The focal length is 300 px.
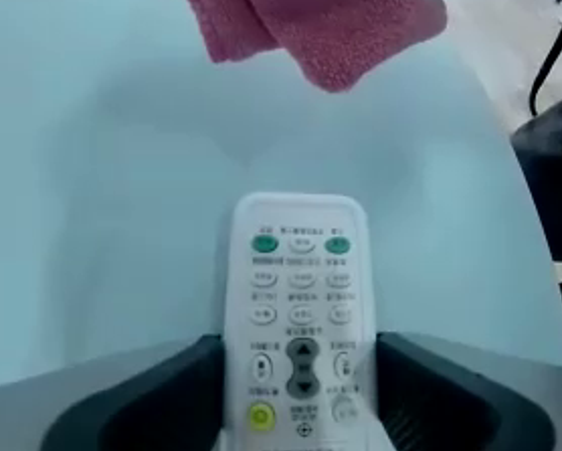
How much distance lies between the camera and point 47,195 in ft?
0.393

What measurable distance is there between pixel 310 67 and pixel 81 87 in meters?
0.139

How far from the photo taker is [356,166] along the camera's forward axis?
0.421 ft

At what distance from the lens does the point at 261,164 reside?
127 mm

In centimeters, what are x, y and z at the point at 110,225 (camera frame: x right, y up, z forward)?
(-7.0, -0.1, 11.7)

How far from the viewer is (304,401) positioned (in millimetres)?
84

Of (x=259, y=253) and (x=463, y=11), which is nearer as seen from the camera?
(x=259, y=253)

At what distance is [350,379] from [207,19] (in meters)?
0.109

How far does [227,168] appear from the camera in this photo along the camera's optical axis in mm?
126

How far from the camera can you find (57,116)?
134 mm

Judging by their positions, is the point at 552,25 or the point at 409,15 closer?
the point at 409,15

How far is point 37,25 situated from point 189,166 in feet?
0.604

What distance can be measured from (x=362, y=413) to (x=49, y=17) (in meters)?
0.294

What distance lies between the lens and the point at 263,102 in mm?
138

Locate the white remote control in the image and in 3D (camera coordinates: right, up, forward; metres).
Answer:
(298, 286), at (0.005, -0.019, 0.094)

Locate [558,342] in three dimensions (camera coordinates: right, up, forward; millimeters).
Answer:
(123, -57, 104)

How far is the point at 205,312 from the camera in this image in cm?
10.8
